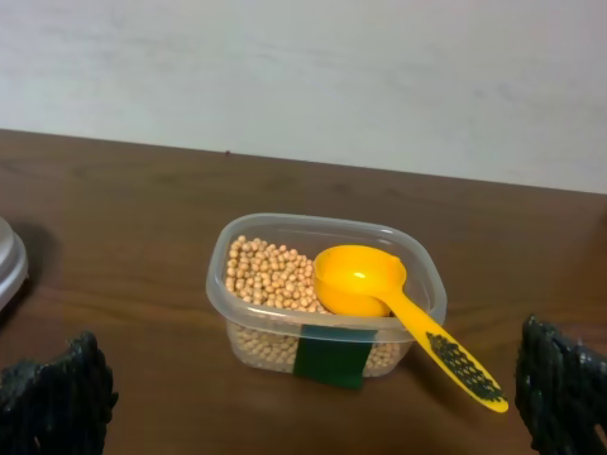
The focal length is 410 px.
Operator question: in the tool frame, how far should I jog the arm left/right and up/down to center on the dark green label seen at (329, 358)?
right: 1.7 cm, then down: 12.0 cm
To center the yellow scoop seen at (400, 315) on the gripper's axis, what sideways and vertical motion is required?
right: 5.8 cm, then down: 7.9 cm
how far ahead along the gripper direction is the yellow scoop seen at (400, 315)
12.9 cm
